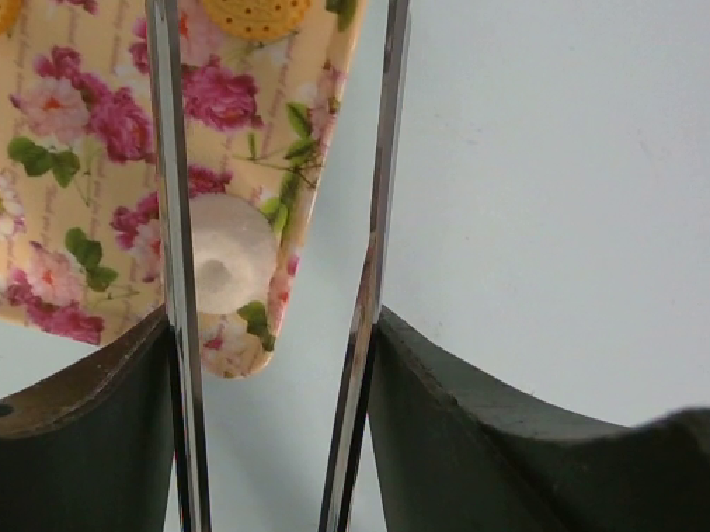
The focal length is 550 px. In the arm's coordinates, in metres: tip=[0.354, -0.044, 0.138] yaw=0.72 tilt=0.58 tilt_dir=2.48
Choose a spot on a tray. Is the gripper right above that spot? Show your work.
Tray: at (13, 222)
Going straight down, the gripper lands at: (304, 214)
Gap right in the image ≈ -0.152 m
Gap up in the image ≈ -0.011 m
Image right, in the arm's axes = (cos(yaw), sin(yaw)) = (cos(0.72), sin(0.72)) = (0.752, 0.659)
Image up, in the arm's axes = (-sin(yaw), cos(yaw)) = (-0.659, 0.752)
Move = gap right × image right + gap up × image up = -0.152 × (0.752, 0.659) + (-0.011) × (-0.659, 0.752) = (-0.107, -0.108) m
New position = tip + move = (0.354, -0.044) + (-0.107, -0.108) = (0.247, -0.152) m
Distance to move = √((-0.107)² + (-0.108)²) = 0.152 m
Lined up (within 0.02 m)? 0.152 ≥ 0.02, so no
